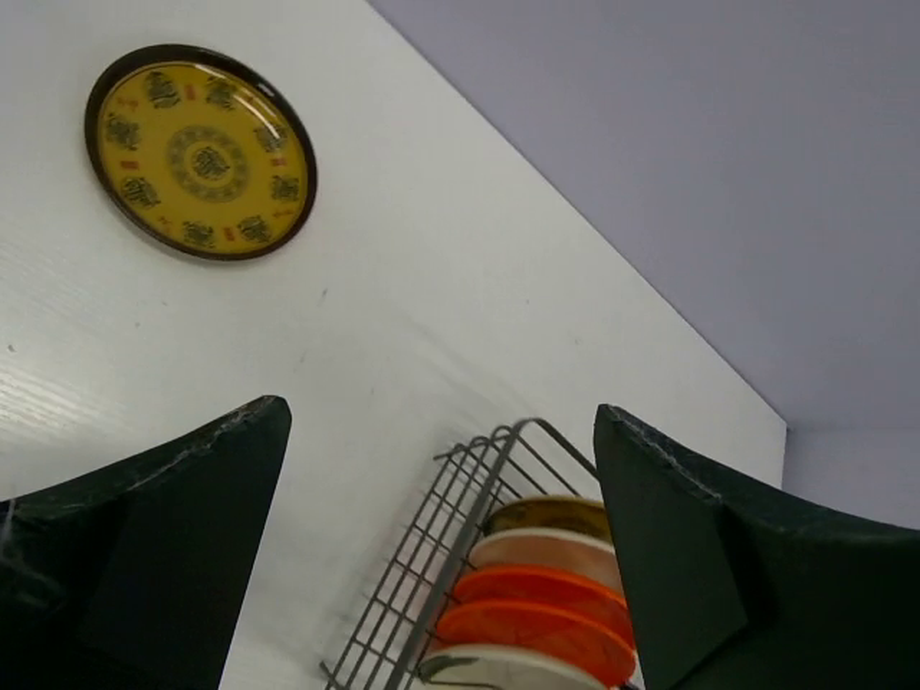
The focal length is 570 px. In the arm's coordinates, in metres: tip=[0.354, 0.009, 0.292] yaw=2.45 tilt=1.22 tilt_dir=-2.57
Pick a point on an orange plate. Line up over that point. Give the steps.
Orange plate: pixel (554, 631)
Where the gripper would land: (177, 450)
Offset right in the image ≈ 0.227 m
Offset up in the image ≈ -0.119 m
Image right, in the arm's axes = (cos(yaw), sin(yaw)) = (cos(2.45), sin(2.45)) = (-0.770, 0.638)
Image up, in the arm's axes = (-sin(yaw), cos(yaw)) = (-0.638, -0.770)
Move = offset right × image right + offset up × image up = 0.227 × (-0.770, 0.638) + (-0.119) × (-0.638, -0.770) = (-0.099, 0.236) m
Goal = tip + move = (0.354, 0.009) + (-0.099, 0.236) = (0.255, 0.245) m
Length of the move = √((-0.099)² + 0.236²) = 0.256 m
Lined up already (within 0.02 m)? 0.256 ≥ 0.02, so no
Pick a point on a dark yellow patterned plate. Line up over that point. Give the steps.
Dark yellow patterned plate: pixel (203, 154)
Where the gripper would land: (177, 450)
Offset right in the image ≈ -0.007 m (as if seen from straight overhead; perspective puts the point's pixel right of the landing spot)
Offset up in the image ≈ 0.203 m
Image right, in the arm's axes = (cos(yaw), sin(yaw)) = (cos(2.45), sin(2.45)) = (-0.770, 0.638)
Image up, in the arm's axes = (-sin(yaw), cos(yaw)) = (-0.638, -0.770)
Move = offset right × image right + offset up × image up = -0.007 × (-0.770, 0.638) + 0.203 × (-0.638, -0.770) = (-0.124, -0.161) m
Goal = tip + move = (0.354, 0.009) + (-0.124, -0.161) = (0.230, -0.152) m
Length of the move = √((-0.124)² + (-0.161)²) = 0.203 m
Lined up already (within 0.02 m)? 0.203 ≥ 0.02, so no
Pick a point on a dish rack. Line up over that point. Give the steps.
Dish rack: pixel (525, 459)
Where the gripper would land: (177, 450)
Offset right in the image ≈ 0.316 m
Offset up in the image ≈ 0.003 m
Image right, in the arm's axes = (cos(yaw), sin(yaw)) = (cos(2.45), sin(2.45)) = (-0.770, 0.638)
Image up, in the arm's axes = (-sin(yaw), cos(yaw)) = (-0.638, -0.770)
Move = offset right × image right + offset up × image up = 0.316 × (-0.770, 0.638) + 0.003 × (-0.638, -0.770) = (-0.245, 0.199) m
Goal = tip + move = (0.354, 0.009) + (-0.245, 0.199) = (0.109, 0.208) m
Length of the move = √((-0.245)² + 0.199²) = 0.316 m
Lined up already (within 0.02 m)? 0.316 ≥ 0.02, so no
